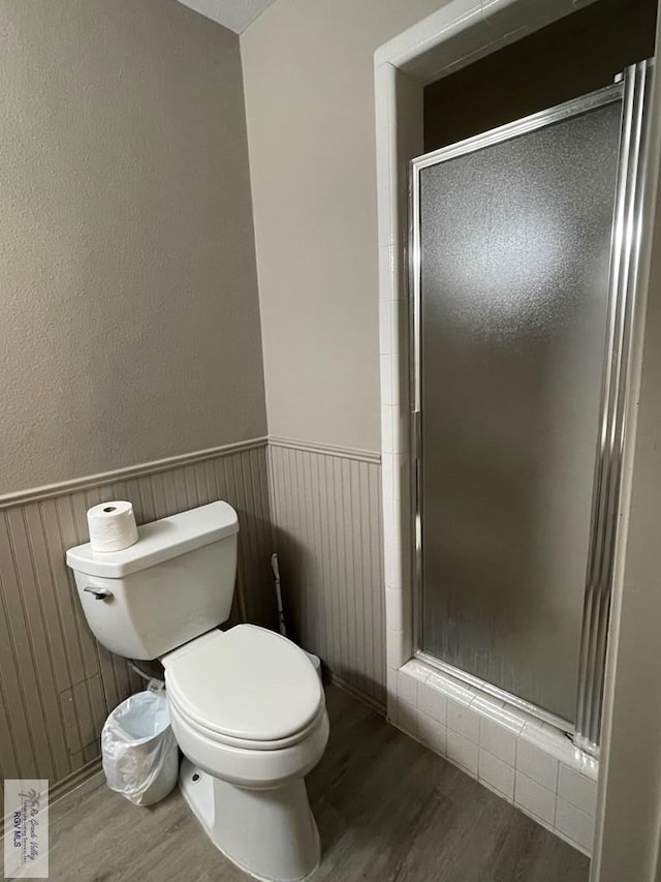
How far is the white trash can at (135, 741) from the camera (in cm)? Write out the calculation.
Opposite edges: (140, 691), (140, 806)
True size ≈ 33.4 cm
Size in pixels = 806 − 691 = 115 px
Focal length ≈ 470 px
Depth = focal length × true size / size in pixels = 470 × 33.4 / 115 = 136.5 cm
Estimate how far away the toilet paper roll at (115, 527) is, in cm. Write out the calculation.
Opposite edges: (114, 501), (113, 552)
True size ≈ 14.6 cm
Size in pixels = √((114 − 113)² + (552 − 501)²) = 51 px
Depth = focal length × true size / size in pixels = 470 × 14.6 / 51 = 134.5 cm
